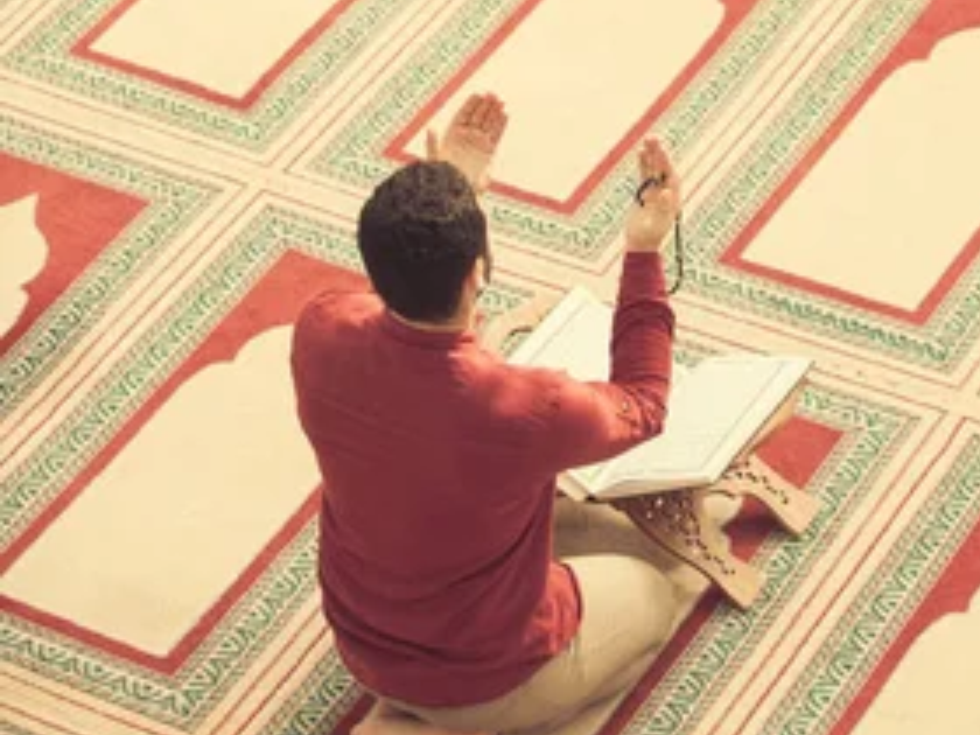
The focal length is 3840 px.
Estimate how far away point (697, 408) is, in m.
4.840
